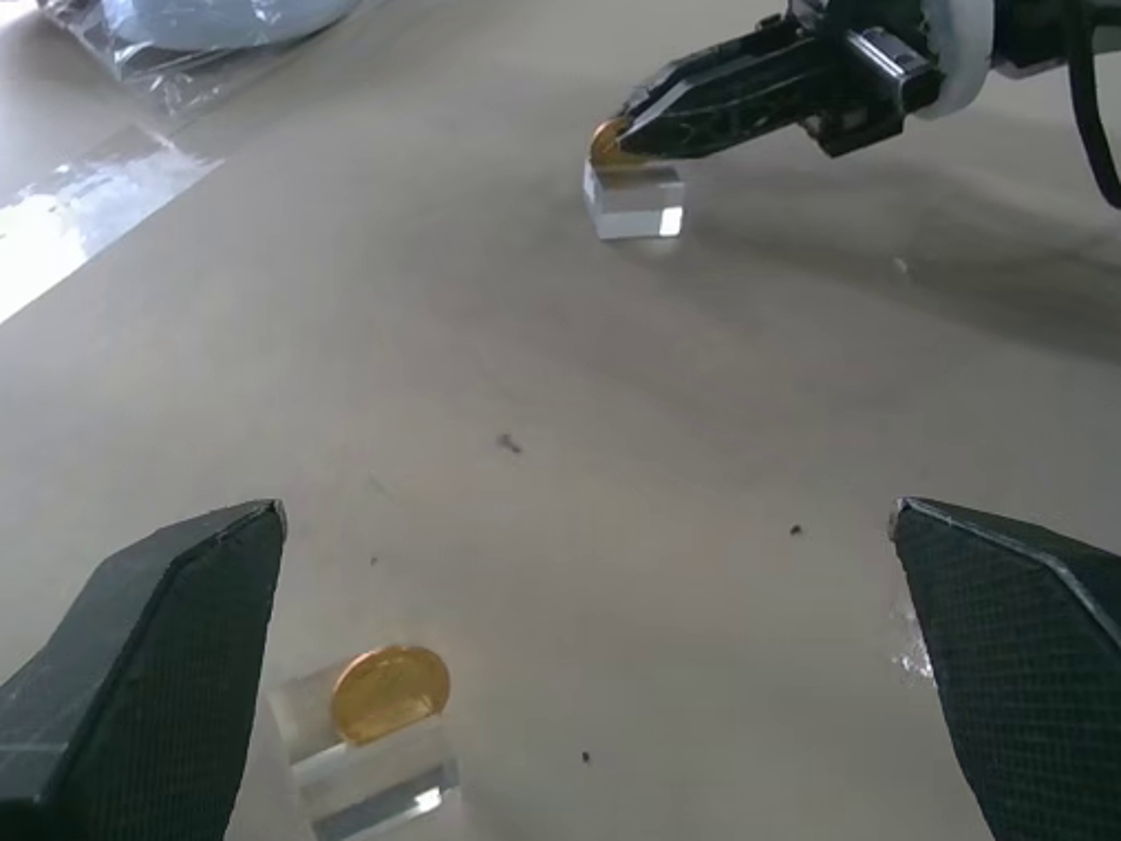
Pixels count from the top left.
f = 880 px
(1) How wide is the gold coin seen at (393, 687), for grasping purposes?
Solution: 0.9 inches, roughly.
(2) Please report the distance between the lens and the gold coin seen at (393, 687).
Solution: Roughly 6.6 inches from the viewpoint.
